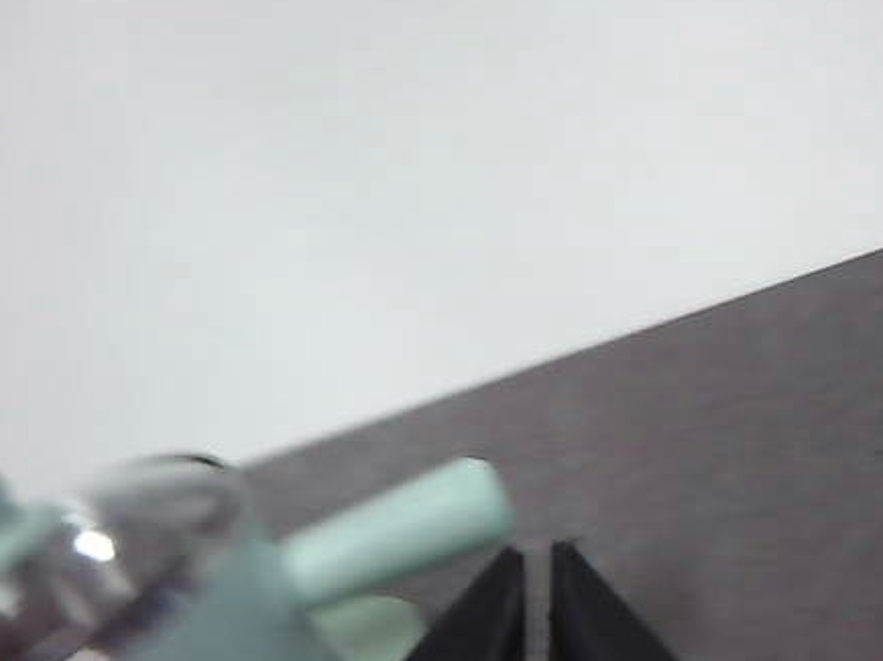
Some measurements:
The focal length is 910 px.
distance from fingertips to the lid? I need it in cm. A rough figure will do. about 24 centimeters
